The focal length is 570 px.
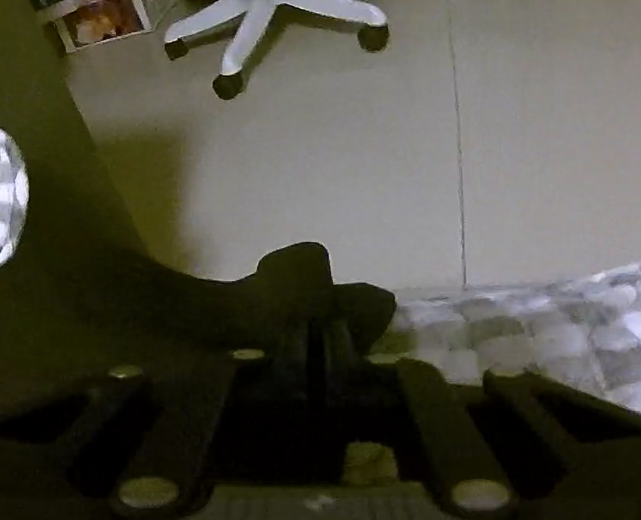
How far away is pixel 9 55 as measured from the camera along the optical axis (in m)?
0.442

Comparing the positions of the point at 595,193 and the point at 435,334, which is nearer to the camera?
the point at 435,334

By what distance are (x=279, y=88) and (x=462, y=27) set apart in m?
0.439

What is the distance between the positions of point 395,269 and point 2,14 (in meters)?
0.565

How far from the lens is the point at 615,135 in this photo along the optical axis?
0.844 meters

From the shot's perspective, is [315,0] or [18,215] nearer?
[18,215]

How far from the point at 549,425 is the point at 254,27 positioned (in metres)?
1.216

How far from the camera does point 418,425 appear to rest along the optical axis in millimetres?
75

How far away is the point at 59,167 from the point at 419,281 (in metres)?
0.461

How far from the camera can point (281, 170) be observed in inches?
37.06

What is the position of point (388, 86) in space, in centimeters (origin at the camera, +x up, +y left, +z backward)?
(33.5, -13.3, -105.7)

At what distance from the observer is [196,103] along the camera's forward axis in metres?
1.150

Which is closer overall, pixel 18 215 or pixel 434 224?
pixel 18 215

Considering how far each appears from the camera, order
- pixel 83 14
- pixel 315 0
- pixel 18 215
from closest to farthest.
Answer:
pixel 18 215 → pixel 315 0 → pixel 83 14

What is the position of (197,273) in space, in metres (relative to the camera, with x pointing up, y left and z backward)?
(-0.022, 0.179, -0.818)

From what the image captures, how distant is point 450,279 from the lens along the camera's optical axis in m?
0.728

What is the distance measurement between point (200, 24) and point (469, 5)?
656mm

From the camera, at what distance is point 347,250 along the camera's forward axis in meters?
0.797

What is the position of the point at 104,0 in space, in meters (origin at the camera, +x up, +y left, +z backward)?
(0.735, 0.626, -1.424)

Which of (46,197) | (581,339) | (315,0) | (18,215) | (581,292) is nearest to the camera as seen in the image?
(581,339)

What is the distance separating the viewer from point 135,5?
1.445 metres

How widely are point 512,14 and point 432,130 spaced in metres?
0.486

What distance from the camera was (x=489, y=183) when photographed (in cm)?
82.9
